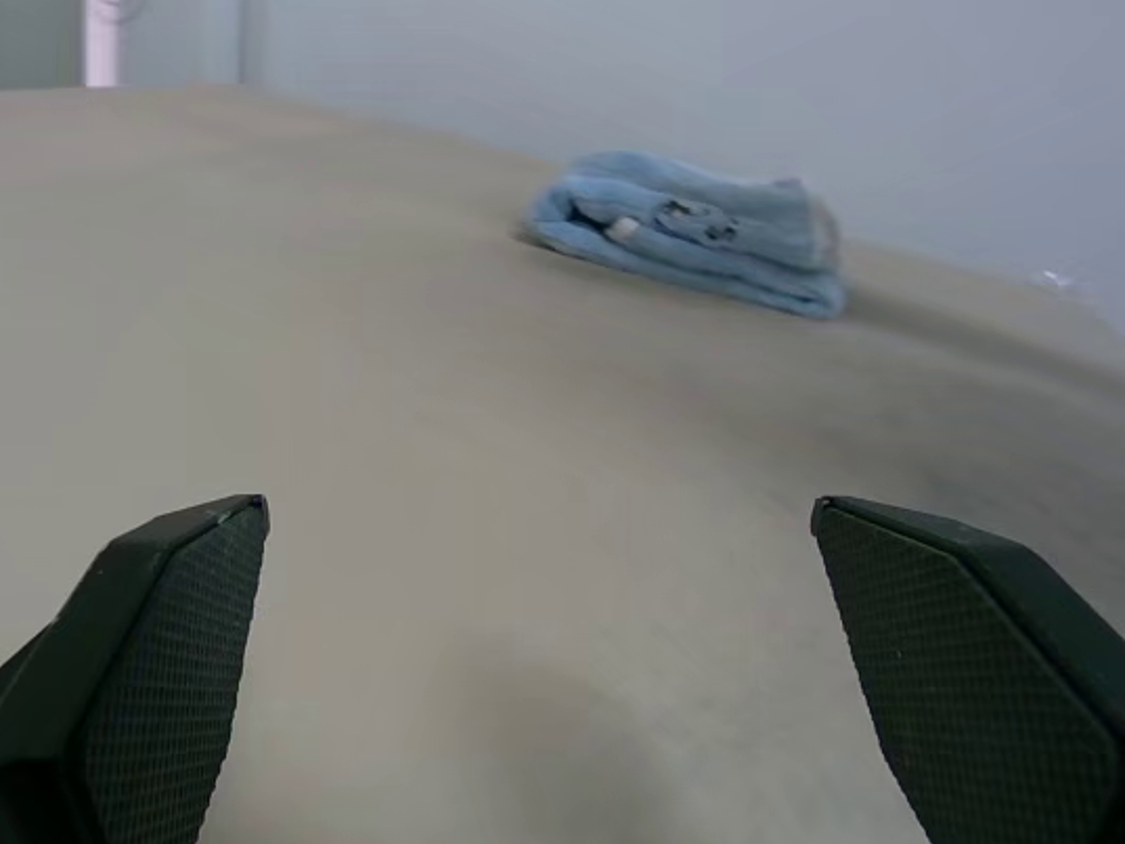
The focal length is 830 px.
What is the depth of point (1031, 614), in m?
0.067
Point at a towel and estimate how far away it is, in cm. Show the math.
Pixel: (686, 233)
Endpoints: (552, 186), (839, 259)
Size in pixels = sqrt((839 - 552)**2 + (259 - 186)**2) = 296 px
Real size ~ 16.7 cm
Distance from the camera = focal length * real size / size in pixels = 830 * 16.7 / 296 = 46.8 cm
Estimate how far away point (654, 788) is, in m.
0.147
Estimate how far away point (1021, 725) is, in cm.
6.6
